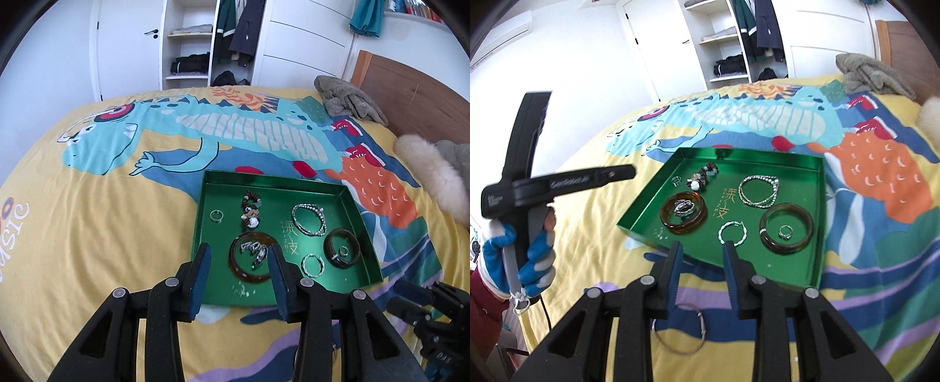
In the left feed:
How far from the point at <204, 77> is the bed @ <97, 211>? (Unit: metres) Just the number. 1.339
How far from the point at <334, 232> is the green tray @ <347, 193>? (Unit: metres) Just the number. 0.108
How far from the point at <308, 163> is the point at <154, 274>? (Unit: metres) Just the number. 0.389
